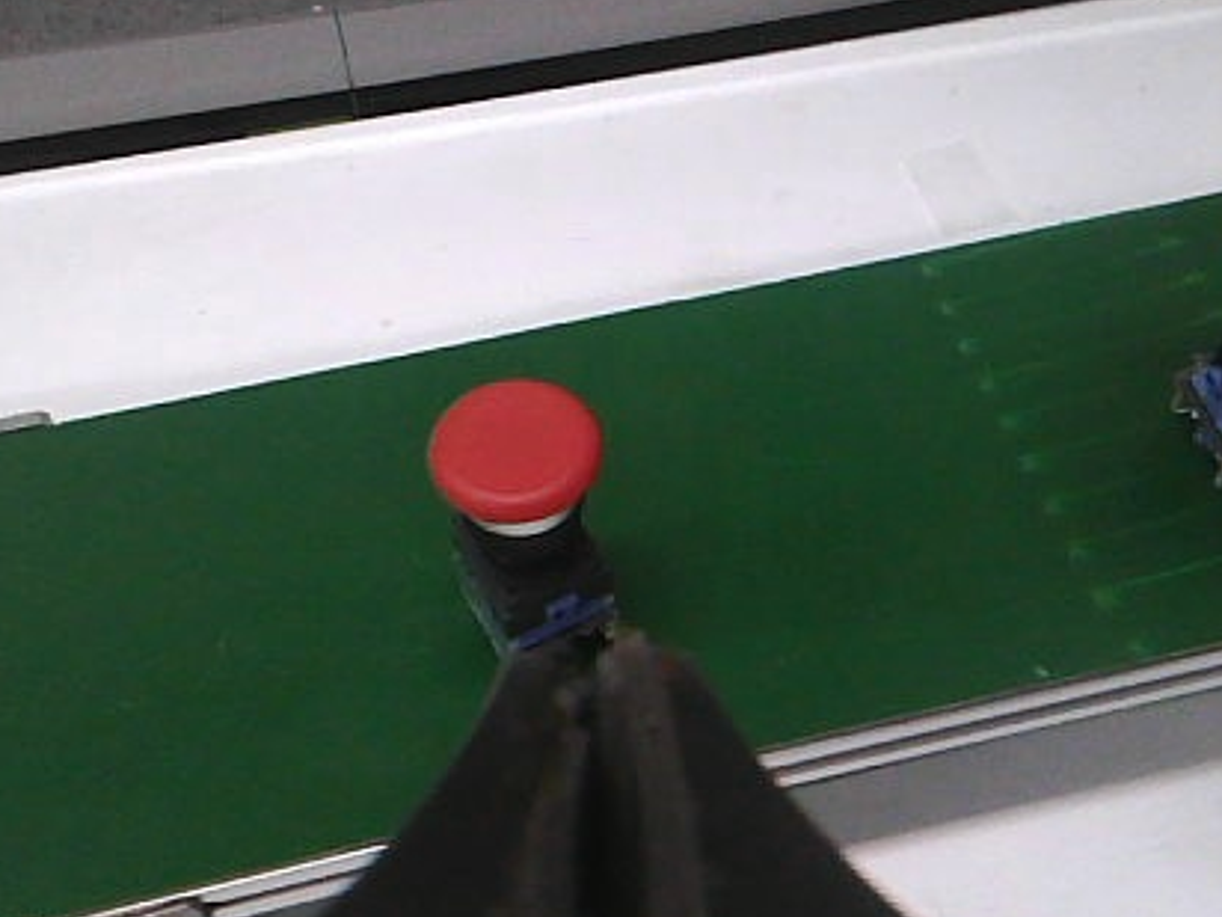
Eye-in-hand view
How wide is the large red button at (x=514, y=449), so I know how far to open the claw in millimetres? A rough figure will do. 36 millimeters
